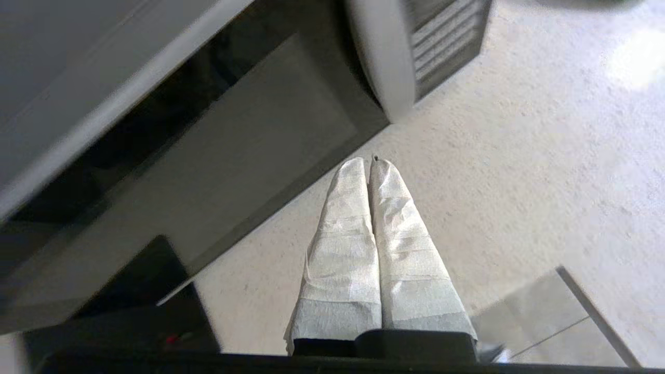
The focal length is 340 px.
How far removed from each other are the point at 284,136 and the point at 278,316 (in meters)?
0.220

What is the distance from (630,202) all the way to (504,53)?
190 millimetres

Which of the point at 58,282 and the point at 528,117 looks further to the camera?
the point at 528,117

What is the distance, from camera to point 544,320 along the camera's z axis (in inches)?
12.44

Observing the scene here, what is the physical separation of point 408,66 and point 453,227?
170mm

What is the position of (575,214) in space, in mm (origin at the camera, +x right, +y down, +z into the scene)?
(234, 24, 321)

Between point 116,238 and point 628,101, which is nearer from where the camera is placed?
point 116,238

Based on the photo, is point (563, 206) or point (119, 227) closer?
point (119, 227)

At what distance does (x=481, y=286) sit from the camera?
327 millimetres

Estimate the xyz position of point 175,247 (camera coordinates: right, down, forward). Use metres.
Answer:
(-0.140, 0.051, 0.294)

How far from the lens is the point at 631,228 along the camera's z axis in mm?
315

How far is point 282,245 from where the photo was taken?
0.380m

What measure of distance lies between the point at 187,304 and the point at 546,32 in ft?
1.641

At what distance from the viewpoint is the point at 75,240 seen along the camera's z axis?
213mm

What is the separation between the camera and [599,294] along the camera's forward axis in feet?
1.024

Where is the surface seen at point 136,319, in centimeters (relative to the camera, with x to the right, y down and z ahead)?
(-22.5, 14.8, 37.8)

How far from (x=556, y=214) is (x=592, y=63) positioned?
0.159 metres

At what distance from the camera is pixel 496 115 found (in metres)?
0.341

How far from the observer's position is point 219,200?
0.874ft

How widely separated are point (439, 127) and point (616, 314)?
0.242 metres

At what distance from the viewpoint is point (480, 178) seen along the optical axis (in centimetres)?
33.8
